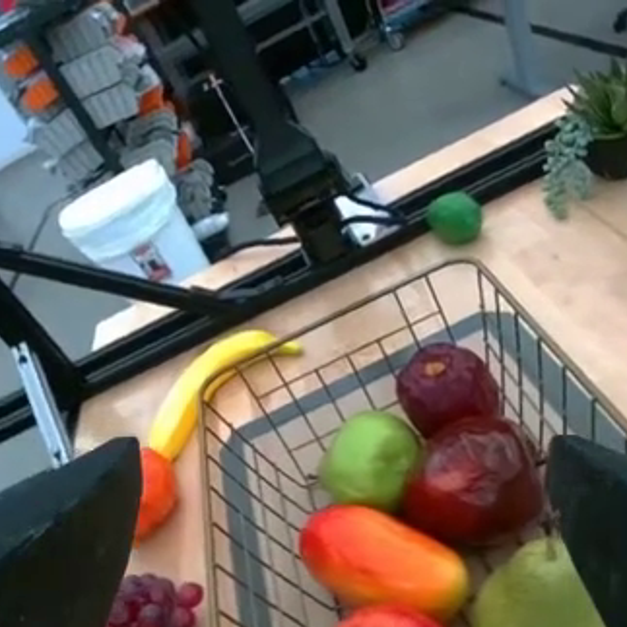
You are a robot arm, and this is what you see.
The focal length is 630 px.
With the green pear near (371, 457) as the reference, the basket near (276, 612) lies to the left in the picture.
the on-screen vertical direction for getting the green pear to the basket near (276, 612) is down
